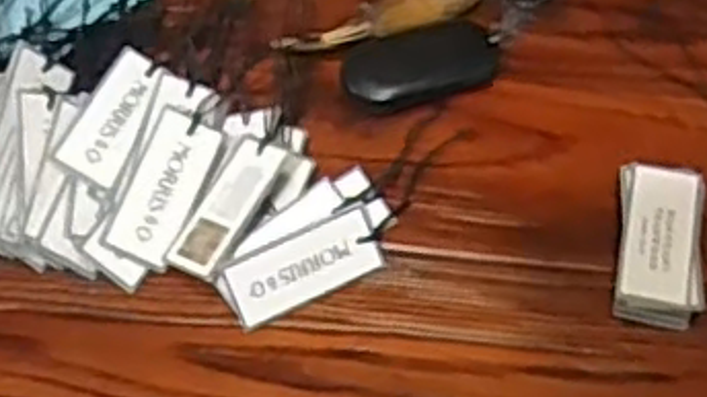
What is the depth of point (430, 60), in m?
0.464
